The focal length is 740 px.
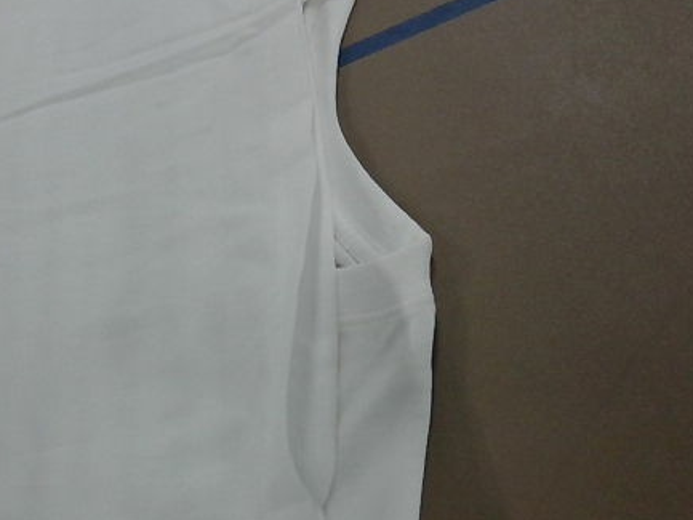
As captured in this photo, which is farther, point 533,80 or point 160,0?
point 160,0

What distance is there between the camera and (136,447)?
30.2 centimetres

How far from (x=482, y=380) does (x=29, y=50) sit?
0.330 metres

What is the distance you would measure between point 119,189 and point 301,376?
144 millimetres

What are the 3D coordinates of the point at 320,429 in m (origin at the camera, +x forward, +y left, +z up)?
(0.276, 0.010, -0.063)

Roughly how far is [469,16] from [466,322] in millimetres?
142

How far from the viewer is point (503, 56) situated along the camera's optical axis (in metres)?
0.316

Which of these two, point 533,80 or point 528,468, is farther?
point 533,80

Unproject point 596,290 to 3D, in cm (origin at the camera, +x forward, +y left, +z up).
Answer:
(26.7, -8.9, -1.1)

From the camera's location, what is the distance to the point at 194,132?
0.358 metres

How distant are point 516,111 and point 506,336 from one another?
0.313 ft

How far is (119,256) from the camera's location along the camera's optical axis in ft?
1.127

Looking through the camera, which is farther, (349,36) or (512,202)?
(349,36)

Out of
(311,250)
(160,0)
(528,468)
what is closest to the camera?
(528,468)

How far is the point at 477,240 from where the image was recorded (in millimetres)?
288

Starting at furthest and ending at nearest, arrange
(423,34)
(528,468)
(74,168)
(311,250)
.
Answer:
(74,168) > (423,34) > (311,250) > (528,468)

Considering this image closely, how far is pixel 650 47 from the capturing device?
11.64 inches

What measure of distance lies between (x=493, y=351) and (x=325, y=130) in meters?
0.126

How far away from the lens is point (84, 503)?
300 millimetres

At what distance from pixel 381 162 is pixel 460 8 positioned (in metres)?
0.082

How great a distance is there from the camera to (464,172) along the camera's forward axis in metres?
0.301

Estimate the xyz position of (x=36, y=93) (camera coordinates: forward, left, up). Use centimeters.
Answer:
(40.9, 17.5, 9.4)

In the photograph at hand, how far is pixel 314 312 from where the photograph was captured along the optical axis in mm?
295
